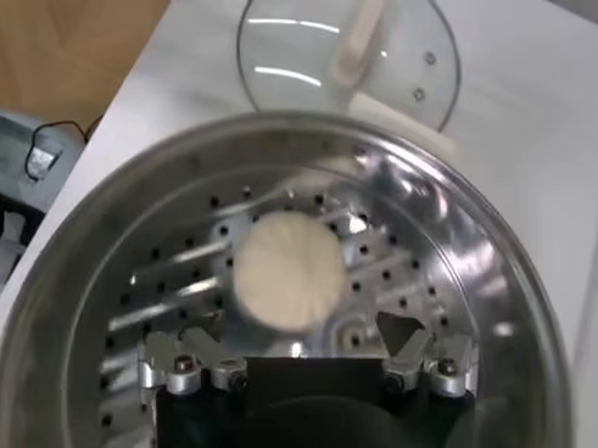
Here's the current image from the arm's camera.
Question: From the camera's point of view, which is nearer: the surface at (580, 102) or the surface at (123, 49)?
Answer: surface at (580, 102)

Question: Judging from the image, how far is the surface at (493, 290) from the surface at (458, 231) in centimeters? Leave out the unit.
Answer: 4.2

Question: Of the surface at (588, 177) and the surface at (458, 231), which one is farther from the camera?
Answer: surface at (588, 177)

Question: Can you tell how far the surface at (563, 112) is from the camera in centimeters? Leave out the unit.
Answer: 53.1

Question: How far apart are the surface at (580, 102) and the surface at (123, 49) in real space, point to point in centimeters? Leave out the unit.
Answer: 119.4

